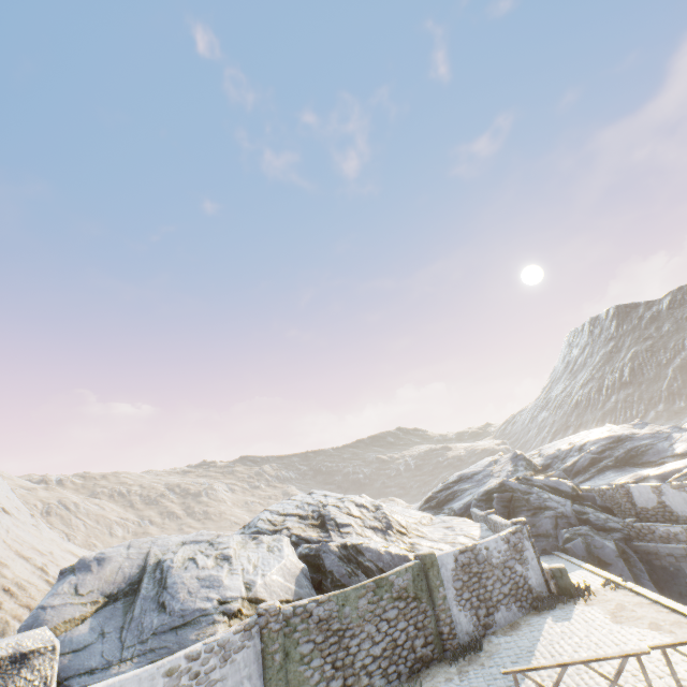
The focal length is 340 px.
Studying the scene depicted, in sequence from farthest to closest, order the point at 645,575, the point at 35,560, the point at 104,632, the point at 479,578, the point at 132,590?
1. the point at 35,560
2. the point at 645,575
3. the point at 479,578
4. the point at 132,590
5. the point at 104,632

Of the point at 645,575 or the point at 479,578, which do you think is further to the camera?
the point at 645,575

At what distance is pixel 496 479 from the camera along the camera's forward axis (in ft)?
101

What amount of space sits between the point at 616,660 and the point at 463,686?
4519mm

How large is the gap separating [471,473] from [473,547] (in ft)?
70.1

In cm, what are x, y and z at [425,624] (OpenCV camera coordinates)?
(297, 1016, 1243)

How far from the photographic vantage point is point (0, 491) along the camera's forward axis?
55.5 m

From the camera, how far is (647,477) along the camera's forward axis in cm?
2548

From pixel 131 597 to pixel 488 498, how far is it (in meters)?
24.4

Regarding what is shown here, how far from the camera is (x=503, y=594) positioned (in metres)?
14.3

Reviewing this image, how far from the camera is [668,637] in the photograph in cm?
1065

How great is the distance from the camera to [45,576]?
27000mm

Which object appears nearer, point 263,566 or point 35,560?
point 263,566

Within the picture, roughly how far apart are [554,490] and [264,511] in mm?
20880

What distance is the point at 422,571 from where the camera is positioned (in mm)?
13234

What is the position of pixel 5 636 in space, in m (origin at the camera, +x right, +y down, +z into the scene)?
(-19.32, 16.74, 19.66)

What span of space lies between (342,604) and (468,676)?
4.36m

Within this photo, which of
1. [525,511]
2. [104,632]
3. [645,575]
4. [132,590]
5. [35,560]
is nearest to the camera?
[104,632]

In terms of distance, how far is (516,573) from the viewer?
1497cm

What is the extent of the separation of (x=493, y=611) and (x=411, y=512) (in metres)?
16.6

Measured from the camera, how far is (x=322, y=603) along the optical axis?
37.3ft

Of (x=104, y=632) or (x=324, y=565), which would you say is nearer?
(x=104, y=632)

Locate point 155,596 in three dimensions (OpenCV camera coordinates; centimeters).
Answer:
(-652, 875, 1188)
